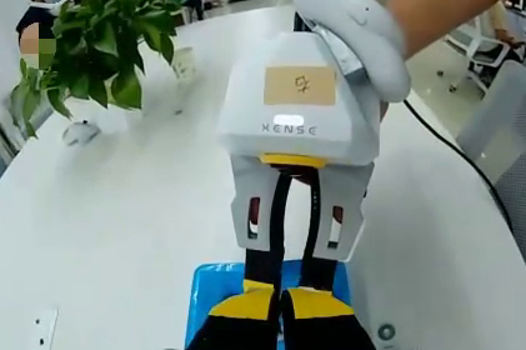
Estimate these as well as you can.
Question: To put the potted plant at the image centre by turning the camera, should the camera turn left or right?
Answer: left

Question: Measuring sideways from the potted plant, which edge of the frame, right or left, could a ruler reach only in the longest distance?
Answer: right

